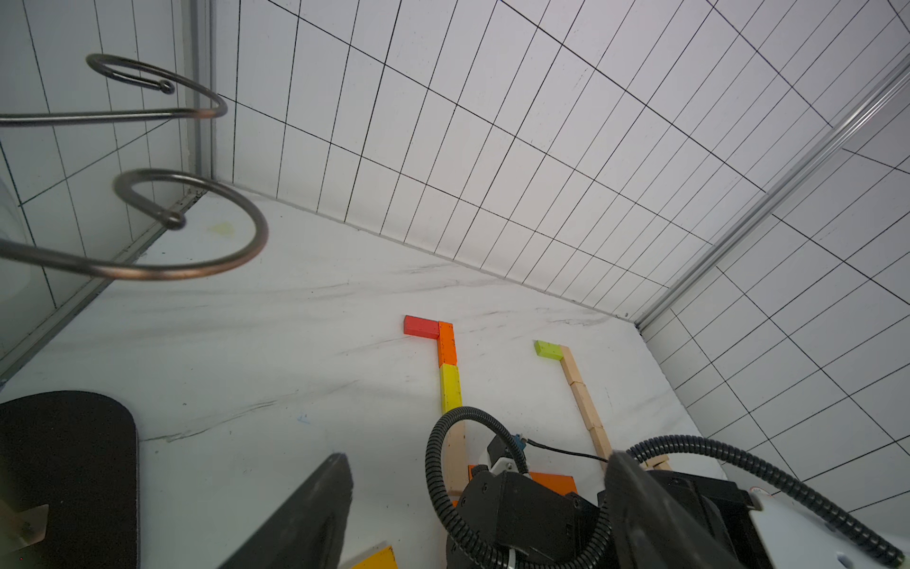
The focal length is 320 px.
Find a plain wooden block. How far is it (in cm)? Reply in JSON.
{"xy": [579, 390], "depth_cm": 63.6}
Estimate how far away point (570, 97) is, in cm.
59.9
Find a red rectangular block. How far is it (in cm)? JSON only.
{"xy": [418, 326], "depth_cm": 54.7}
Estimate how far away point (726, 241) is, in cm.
84.3
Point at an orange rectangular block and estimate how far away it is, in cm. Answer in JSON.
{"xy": [447, 333], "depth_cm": 56.6}
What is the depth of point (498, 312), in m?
0.71
